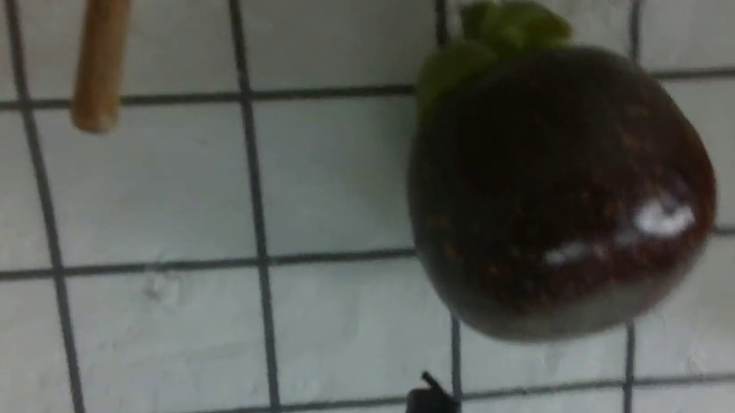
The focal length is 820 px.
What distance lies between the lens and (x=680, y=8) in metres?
0.206

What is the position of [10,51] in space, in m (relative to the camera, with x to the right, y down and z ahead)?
(-0.079, -0.034, 0.187)

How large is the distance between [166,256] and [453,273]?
0.252 feet

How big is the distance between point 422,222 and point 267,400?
75 millimetres

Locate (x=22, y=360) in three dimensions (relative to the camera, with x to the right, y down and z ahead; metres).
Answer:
(-0.084, 0.038, 0.201)

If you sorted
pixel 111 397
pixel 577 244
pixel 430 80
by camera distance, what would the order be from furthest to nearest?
1. pixel 111 397
2. pixel 430 80
3. pixel 577 244

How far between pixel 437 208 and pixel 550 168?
0.079ft

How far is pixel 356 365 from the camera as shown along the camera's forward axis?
212 millimetres

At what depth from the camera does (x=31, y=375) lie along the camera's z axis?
0.202 meters

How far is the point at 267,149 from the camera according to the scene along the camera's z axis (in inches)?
7.83

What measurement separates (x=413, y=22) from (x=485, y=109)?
5.1 centimetres

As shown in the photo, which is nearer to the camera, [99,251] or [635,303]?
[635,303]

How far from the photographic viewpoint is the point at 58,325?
0.658ft

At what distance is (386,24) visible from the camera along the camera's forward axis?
0.197 meters

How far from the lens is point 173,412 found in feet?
0.685

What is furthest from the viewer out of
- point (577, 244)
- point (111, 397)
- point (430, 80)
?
point (111, 397)

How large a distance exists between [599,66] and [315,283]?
0.293ft

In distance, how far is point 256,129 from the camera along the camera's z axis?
19.8 cm

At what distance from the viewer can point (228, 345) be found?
0.207m

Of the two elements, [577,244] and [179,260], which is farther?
[179,260]

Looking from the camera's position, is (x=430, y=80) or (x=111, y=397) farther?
(x=111, y=397)

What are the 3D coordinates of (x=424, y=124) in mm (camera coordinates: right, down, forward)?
(12, -17, 172)

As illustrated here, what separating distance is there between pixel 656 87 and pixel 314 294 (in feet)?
0.313
